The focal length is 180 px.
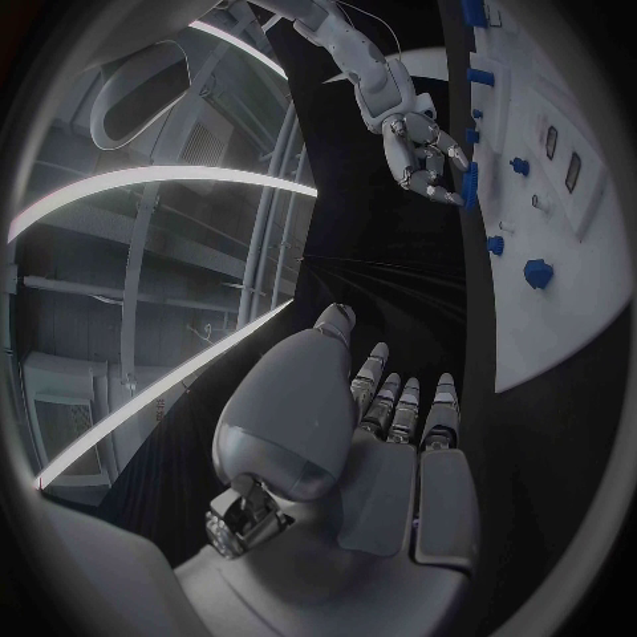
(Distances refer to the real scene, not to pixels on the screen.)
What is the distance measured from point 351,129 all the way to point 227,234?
72.83 inches

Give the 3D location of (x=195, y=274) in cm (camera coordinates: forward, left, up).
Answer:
(193.2, 157.9, 45.2)

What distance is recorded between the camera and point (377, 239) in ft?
4.253

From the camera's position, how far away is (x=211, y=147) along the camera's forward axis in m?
1.698

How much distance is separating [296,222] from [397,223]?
215.0cm

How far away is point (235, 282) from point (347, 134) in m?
1.997

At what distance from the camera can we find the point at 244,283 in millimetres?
2173

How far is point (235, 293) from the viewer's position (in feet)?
7.776

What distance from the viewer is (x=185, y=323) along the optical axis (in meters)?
1.967

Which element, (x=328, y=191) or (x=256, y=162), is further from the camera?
(x=256, y=162)

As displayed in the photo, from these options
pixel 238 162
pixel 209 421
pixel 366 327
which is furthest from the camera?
pixel 238 162

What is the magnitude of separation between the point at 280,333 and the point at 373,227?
102.4cm

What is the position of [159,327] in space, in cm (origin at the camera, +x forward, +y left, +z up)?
(171.3, 199.3, -8.2)

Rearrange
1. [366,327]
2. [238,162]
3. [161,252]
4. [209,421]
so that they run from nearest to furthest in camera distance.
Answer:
[209,421], [366,327], [161,252], [238,162]

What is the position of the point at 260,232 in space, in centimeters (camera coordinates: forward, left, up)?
(220.9, 79.8, 90.9)

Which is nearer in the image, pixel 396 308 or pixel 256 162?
pixel 396 308

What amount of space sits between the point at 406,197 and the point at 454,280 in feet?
2.104

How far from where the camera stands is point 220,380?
0.951 m

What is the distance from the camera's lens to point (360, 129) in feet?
3.468

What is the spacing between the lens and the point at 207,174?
3.911ft

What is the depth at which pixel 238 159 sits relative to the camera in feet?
6.769

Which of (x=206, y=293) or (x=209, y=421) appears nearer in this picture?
(x=209, y=421)

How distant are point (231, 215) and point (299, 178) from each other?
125.3cm
